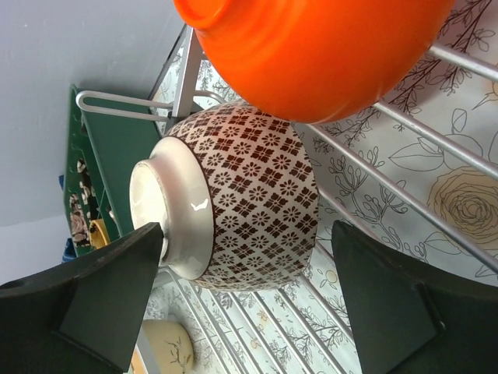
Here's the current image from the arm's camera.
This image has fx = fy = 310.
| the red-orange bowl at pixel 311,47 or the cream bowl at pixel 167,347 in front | the red-orange bowl |
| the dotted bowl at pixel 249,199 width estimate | 10cm |
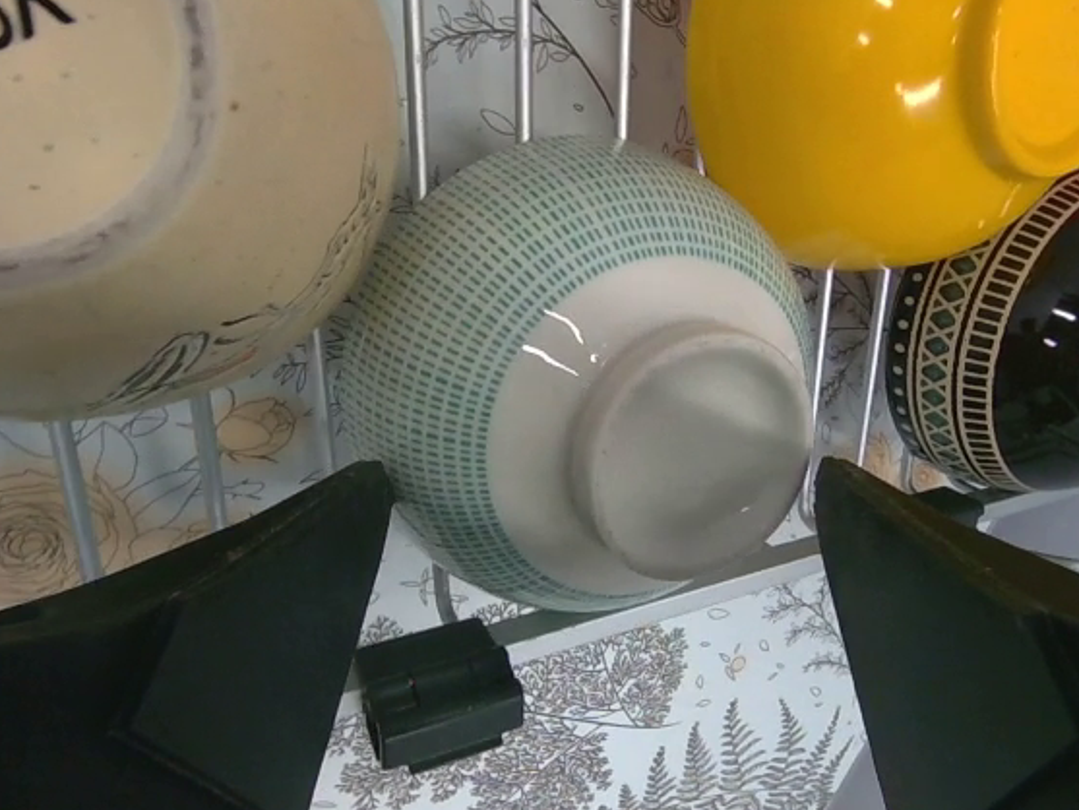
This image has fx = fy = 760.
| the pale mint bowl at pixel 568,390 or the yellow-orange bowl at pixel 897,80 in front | the pale mint bowl |
